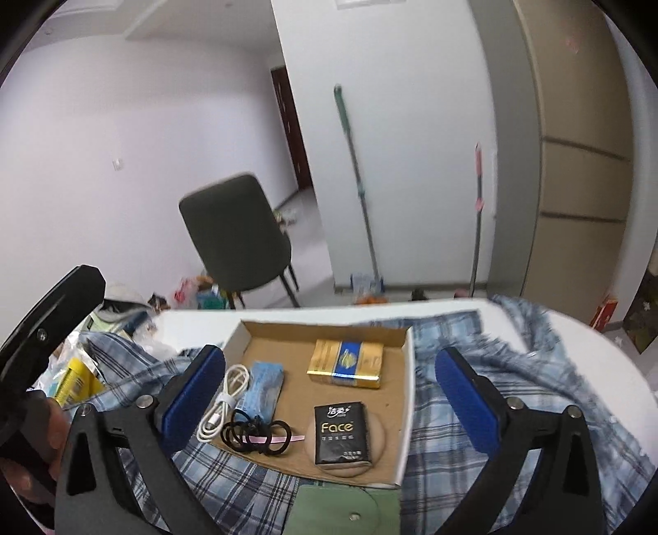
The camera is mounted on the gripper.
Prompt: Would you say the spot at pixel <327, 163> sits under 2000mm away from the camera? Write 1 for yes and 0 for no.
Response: 1

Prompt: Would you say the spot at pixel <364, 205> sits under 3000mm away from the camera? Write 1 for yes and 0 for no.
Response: 1

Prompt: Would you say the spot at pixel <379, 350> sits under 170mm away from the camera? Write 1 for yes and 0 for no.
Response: 0

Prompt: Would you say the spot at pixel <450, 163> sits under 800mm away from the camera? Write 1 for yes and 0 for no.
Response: 0

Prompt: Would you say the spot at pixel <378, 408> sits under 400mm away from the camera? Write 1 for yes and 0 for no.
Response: 1

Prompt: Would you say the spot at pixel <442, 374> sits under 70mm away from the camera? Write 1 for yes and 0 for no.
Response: 0

